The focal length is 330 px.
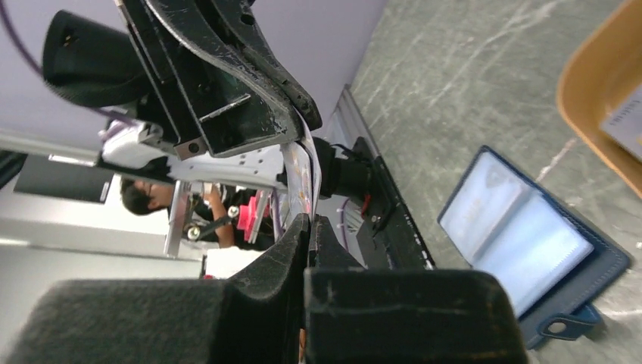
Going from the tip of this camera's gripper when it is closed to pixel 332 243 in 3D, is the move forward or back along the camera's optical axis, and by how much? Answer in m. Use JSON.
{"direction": "back", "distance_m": 0.046}

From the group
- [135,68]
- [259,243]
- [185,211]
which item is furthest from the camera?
[259,243]

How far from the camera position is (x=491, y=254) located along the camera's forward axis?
29.6 cm

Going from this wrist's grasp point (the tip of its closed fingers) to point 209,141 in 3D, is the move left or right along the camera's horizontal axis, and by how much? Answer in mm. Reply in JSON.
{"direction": "left", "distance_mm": 60}

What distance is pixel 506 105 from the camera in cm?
32.4

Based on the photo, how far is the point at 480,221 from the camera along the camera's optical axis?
1.037ft

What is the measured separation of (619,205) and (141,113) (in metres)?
0.37

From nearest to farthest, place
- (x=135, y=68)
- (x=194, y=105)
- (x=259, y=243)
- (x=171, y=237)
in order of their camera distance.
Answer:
(x=194, y=105) → (x=135, y=68) → (x=171, y=237) → (x=259, y=243)

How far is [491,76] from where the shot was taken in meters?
0.35

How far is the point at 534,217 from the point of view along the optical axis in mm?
262

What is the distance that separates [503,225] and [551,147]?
7.6 cm

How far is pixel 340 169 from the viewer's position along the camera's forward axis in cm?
52.4

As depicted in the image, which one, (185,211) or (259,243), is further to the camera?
(259,243)

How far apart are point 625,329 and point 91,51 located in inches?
15.47

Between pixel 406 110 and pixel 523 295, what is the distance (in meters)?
0.32

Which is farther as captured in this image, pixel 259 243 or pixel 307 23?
pixel 259 243

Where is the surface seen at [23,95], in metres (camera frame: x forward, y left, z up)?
(0.650, 0.607, 0.169)

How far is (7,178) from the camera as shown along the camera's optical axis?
2.84 m

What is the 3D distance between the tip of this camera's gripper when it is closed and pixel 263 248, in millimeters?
1526

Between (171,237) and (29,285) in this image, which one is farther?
(29,285)

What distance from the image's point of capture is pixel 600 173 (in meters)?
0.23

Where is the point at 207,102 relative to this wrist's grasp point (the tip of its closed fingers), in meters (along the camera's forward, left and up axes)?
(0.032, 0.060, 0.062)

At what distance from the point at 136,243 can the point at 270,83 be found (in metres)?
3.29

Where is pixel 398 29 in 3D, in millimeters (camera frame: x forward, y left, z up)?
(570, -125, 262)

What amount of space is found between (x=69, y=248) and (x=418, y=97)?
346.5 centimetres

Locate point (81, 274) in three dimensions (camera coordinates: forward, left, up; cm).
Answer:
(276.1, 208.7, -79.4)

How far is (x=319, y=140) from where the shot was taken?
504 mm
